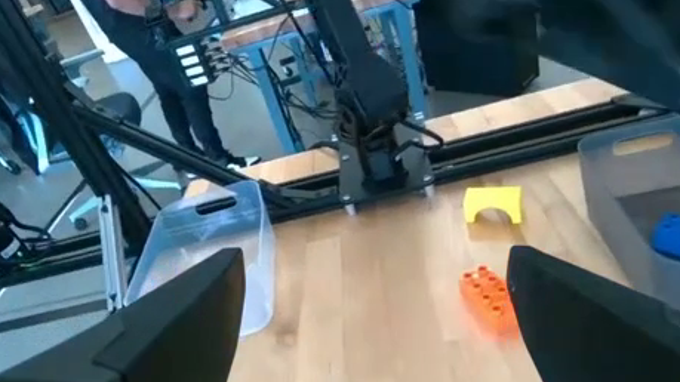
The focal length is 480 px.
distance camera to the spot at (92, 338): 2.5 in
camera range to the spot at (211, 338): 3.3 in
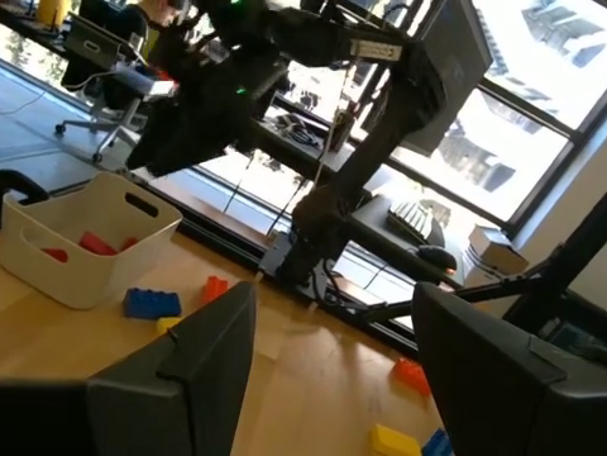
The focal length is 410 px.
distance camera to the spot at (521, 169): 132.3 in
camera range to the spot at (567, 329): 129.7 in
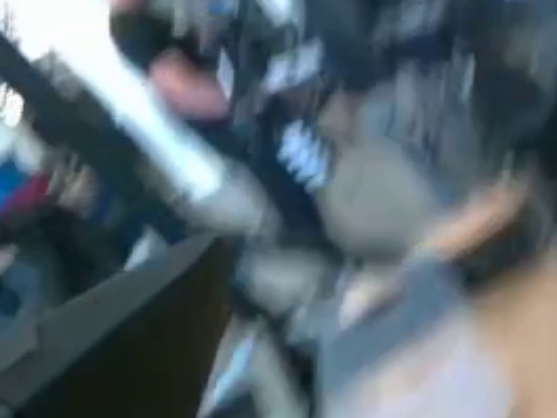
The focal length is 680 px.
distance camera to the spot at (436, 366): 25.4 in
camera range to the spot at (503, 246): 26.9 in
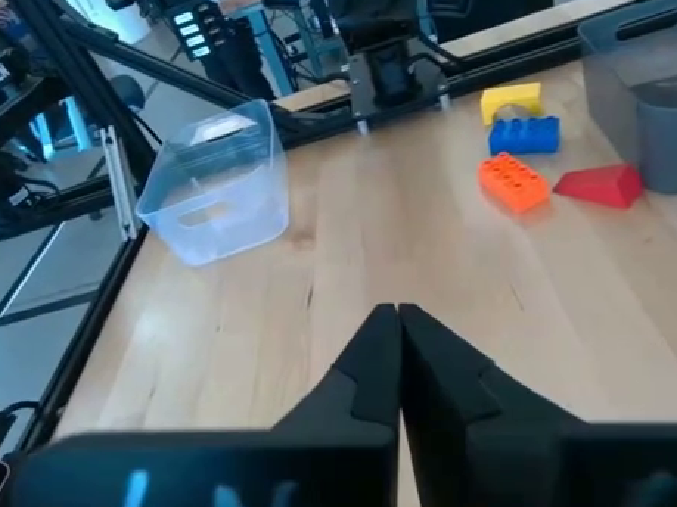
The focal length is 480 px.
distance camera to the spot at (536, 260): 14.4 in
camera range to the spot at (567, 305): 12.8 in
